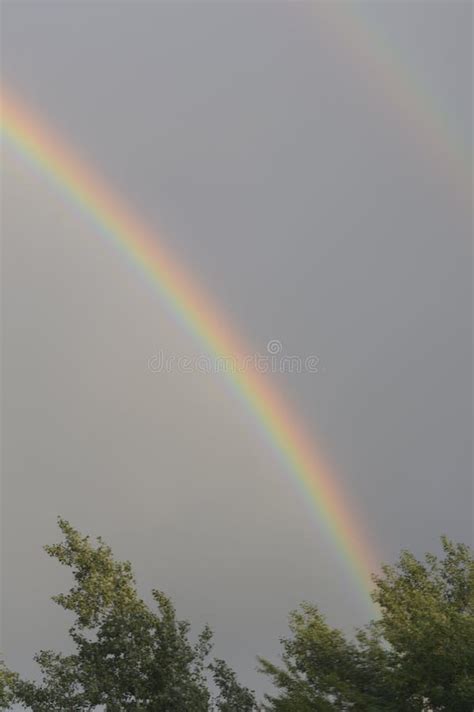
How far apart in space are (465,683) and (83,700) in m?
17.1

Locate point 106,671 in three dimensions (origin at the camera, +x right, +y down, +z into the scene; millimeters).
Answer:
(-6091, 14727, 36594)

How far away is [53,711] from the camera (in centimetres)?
3638

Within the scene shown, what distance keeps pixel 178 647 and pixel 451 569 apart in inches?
664

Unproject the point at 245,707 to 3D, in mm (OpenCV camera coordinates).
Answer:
(467, 19321, 43094)

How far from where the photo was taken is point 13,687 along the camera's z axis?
123 feet

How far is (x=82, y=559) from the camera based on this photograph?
38.7 m

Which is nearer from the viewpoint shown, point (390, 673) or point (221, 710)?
point (390, 673)

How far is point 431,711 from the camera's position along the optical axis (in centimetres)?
3312

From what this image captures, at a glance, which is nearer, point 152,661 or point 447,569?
point 152,661

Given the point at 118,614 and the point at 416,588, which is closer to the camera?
the point at 118,614

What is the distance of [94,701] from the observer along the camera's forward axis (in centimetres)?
3584

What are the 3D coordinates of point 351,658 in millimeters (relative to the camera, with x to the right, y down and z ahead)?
(5399, 14265, 36969)

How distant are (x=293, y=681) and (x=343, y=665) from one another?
3185 millimetres

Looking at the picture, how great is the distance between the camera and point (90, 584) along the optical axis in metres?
37.7

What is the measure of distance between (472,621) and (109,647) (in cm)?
1648

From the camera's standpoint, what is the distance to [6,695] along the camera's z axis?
36.1 metres

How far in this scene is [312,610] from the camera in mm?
42406

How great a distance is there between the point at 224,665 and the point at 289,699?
29.3 feet

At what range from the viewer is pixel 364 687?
34969mm

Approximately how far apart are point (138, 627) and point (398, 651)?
472 inches
